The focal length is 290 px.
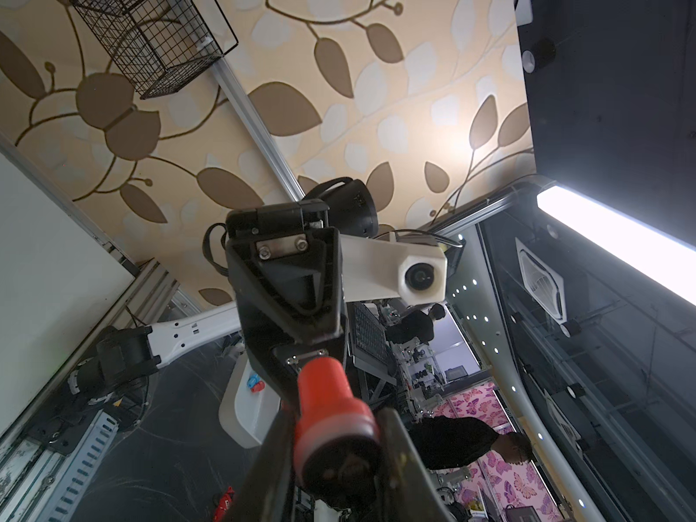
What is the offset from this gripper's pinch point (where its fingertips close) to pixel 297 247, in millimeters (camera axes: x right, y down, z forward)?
(-25, -57, 71)

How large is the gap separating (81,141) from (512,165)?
3.083 feet

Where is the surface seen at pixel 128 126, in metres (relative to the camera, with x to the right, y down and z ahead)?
(-0.447, -0.256, 0.573)

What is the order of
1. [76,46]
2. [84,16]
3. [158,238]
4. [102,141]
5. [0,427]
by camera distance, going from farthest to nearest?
[158,238], [102,141], [76,46], [84,16], [0,427]

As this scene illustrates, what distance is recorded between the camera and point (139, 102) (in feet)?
1.825

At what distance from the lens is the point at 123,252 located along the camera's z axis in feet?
2.303

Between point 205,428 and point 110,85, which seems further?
point 205,428

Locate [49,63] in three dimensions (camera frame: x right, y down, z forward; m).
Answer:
(-0.546, -0.338, 0.509)

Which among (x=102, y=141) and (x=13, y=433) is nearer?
(x=13, y=433)

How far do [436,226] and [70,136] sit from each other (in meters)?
0.820

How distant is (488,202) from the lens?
2.328 feet

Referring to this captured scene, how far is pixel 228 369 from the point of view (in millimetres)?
801

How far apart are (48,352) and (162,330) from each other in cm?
17.9

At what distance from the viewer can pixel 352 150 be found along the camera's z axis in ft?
2.087

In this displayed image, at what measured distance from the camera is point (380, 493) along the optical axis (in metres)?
0.063

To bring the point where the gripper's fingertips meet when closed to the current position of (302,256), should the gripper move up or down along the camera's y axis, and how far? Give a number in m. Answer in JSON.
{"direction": "up", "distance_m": 0.052}

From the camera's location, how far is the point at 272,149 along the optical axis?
59.6 cm

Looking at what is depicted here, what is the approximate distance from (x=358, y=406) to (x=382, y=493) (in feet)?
0.057

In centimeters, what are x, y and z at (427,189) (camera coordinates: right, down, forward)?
(18.7, -16.1, 69.9)

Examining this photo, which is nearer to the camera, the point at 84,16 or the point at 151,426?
the point at 84,16

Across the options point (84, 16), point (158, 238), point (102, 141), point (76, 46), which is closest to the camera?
point (84, 16)

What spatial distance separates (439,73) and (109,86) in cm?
63.9

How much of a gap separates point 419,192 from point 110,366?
0.667 meters

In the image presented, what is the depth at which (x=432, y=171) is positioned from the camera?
0.678 m

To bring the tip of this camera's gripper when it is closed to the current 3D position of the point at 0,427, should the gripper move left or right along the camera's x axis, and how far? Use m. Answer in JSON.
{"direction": "left", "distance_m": 0.453}

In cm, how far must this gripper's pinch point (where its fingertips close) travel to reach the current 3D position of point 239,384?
74.3

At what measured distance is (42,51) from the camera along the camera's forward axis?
19.67 inches
